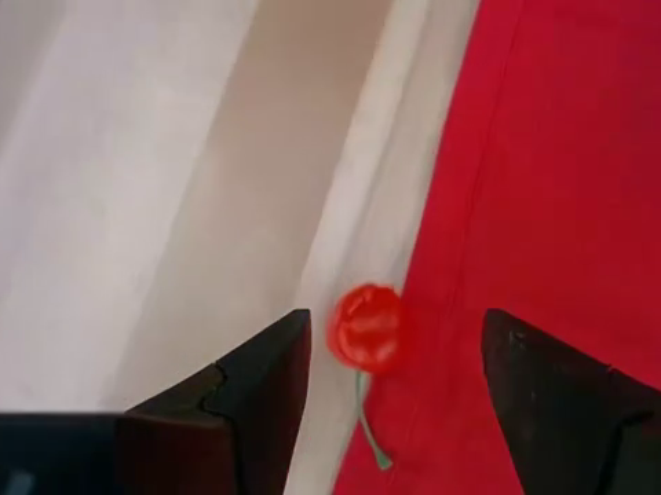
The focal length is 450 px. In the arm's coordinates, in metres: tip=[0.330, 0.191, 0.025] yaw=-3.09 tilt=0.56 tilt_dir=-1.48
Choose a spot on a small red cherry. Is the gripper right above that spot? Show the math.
Small red cherry: pixel (368, 327)
Going straight down, the gripper lands at: (397, 332)
Offset right in the picture ≈ -0.008 m
Offset up in the picture ≈ 0.001 m
Picture right, in the arm's axes = (cos(yaw), sin(yaw)) = (cos(-3.09), sin(-3.09)) = (-0.999, -0.052)
Picture up, in the arm's axes = (-sin(yaw), cos(yaw)) = (0.052, -0.999)
Move = offset right * picture right + offset up * picture up = -0.008 * (-0.999, -0.052) + 0.001 * (0.052, -0.999) = (0.008, -0.001) m
Target = tip + move = (0.330, 0.191) + (0.008, -0.001) = (0.338, 0.190) m
Length of the move = sqrt(0.008^2 + (-0.001)^2) = 0.008 m
Lined up (within 0.02 m)? 0.008 < 0.02, so yes
